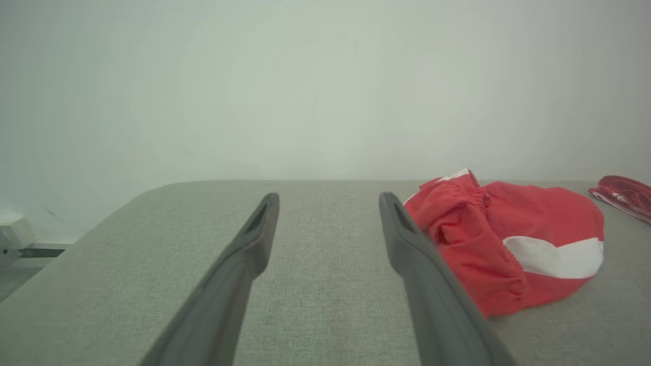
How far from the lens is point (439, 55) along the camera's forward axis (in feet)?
1.730

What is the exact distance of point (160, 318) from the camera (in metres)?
0.218

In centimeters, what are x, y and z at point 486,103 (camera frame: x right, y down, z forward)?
(38.3, -21.6, 57.2)

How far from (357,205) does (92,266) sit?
34.1cm

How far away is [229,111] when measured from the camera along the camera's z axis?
568mm

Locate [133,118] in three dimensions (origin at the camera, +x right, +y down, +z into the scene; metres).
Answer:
(-0.452, -0.181, 0.568)

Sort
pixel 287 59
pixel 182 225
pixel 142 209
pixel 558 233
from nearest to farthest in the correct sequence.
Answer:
1. pixel 558 233
2. pixel 182 225
3. pixel 142 209
4. pixel 287 59

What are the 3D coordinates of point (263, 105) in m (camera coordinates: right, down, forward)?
(-0.142, -0.204, 0.564)

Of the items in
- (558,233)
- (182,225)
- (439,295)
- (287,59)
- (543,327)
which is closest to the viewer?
(439,295)

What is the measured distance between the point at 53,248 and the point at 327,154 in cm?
86.6

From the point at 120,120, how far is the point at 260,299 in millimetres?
606

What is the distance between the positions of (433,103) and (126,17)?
2.253 feet

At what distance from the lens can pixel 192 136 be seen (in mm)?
590

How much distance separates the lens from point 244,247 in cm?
7.9

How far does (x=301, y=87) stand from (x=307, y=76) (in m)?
0.027

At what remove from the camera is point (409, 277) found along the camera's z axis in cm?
8.2

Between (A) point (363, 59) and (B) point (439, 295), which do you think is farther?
(A) point (363, 59)

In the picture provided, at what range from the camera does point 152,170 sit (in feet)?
2.041

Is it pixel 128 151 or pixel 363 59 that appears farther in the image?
pixel 128 151

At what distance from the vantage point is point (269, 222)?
0.305ft

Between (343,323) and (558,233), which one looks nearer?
(343,323)

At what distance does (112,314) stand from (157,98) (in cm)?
50.4

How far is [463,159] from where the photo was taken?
0.631 m
